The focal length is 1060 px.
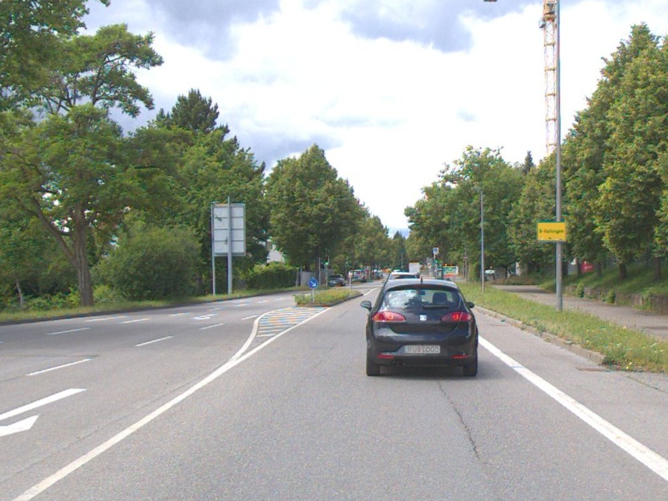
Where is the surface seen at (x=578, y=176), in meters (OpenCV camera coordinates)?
(12.37, -3.55, 52.97)

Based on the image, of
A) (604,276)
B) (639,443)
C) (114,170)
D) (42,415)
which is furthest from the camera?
(604,276)

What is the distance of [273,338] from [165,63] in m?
24.1

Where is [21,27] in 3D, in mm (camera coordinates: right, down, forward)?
(-8030, -5495, 27971)

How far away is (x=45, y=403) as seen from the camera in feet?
42.0

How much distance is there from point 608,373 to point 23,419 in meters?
9.26

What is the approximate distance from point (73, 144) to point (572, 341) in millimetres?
25513

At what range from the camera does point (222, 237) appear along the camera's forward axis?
75.3 m

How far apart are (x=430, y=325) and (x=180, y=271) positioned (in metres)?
42.1

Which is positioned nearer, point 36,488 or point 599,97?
point 36,488

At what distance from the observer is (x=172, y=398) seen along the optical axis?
13262 mm

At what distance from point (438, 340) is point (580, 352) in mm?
6707

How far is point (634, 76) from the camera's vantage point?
1769 inches

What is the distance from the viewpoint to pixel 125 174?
41764mm

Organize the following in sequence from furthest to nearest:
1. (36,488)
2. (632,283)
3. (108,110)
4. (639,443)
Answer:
1. (632,283)
2. (108,110)
3. (639,443)
4. (36,488)

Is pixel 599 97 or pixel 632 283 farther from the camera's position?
pixel 632 283

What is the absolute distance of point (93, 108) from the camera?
41.4 m

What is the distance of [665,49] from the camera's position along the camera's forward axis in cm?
4533

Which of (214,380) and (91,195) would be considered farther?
(91,195)

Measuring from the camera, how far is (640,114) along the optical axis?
144ft

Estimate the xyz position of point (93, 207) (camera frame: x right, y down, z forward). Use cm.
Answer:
(-1063, -181, 4761)

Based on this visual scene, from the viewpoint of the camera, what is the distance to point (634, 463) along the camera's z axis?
8.63m

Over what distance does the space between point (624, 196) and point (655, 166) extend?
551cm
